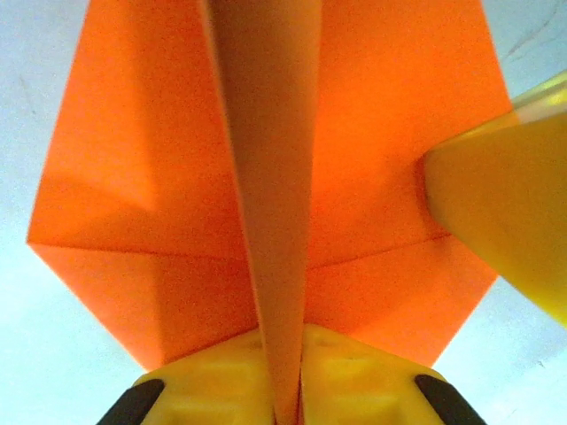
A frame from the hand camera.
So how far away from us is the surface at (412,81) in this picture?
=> 3.2 inches
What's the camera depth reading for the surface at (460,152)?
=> 2.5 inches
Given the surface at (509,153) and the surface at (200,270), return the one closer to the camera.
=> the surface at (509,153)
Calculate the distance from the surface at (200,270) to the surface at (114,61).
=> 1.8 inches
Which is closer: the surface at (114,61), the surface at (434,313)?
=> the surface at (114,61)
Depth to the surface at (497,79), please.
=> 3.5 inches
